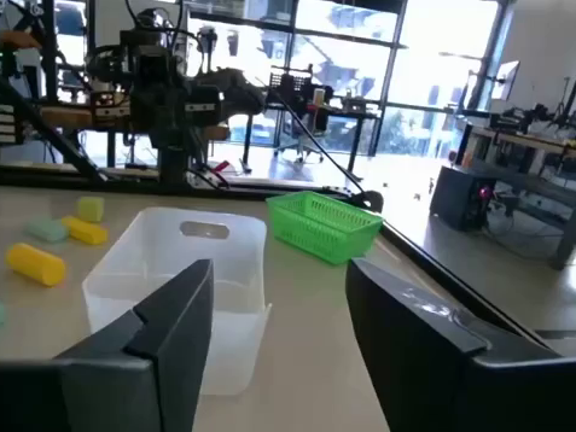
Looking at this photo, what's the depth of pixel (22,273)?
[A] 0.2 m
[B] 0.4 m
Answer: B
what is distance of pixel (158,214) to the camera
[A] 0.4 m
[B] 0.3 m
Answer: A
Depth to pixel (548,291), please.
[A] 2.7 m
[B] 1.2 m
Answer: A
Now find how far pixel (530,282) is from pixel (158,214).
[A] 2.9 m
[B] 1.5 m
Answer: A
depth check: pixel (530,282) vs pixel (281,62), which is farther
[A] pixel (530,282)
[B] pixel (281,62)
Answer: B
